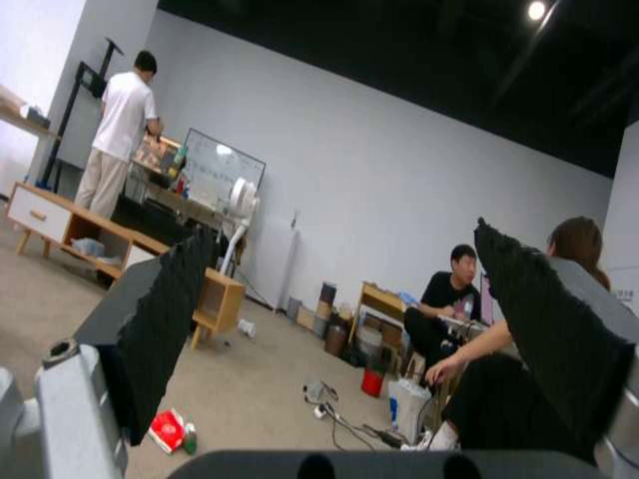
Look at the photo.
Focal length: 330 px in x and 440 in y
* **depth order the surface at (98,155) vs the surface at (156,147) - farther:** surface at (156,147)
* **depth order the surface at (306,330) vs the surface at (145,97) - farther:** surface at (306,330)
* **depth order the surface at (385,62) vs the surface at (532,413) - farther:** surface at (385,62)
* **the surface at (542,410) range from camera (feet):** 4.1
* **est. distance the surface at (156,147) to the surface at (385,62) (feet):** 12.2
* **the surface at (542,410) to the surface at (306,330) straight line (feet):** 11.7
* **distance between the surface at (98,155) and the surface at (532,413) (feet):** 11.4
